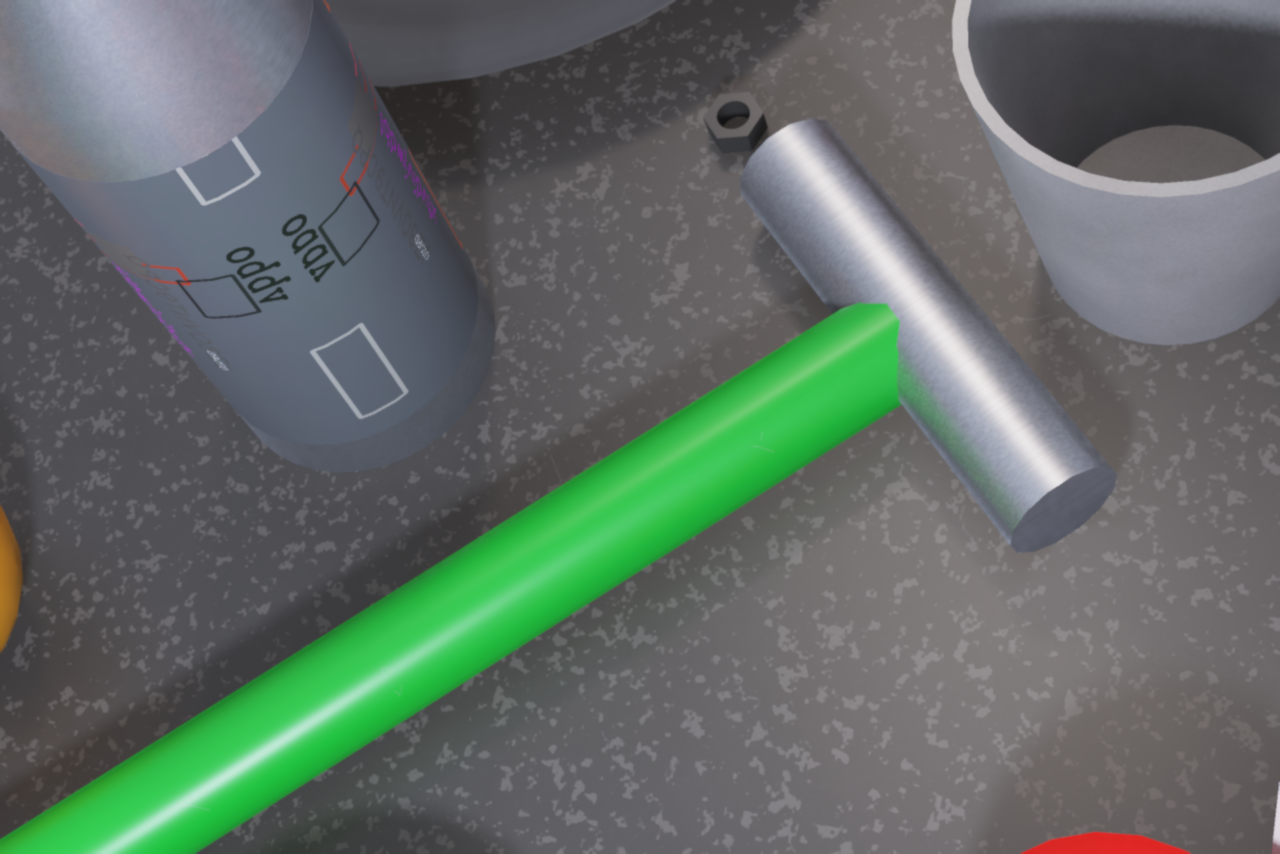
<question>Depth estimate for the hammer located at (x=635, y=510), please. (Unit: centimetres)</question>
<answer>46.9</answer>
<question>Depth estimate for the surface at (x=145, y=339), please. (Unit: centimetres)</question>
<answer>54.7</answer>
<question>Depth estimate for the surface at (x=1222, y=475), please. (Unit: centimetres)</question>
<answer>46.8</answer>
<question>Depth estimate for the surface at (x=986, y=742), please. (Unit: centimetres)</question>
<answer>45.4</answer>
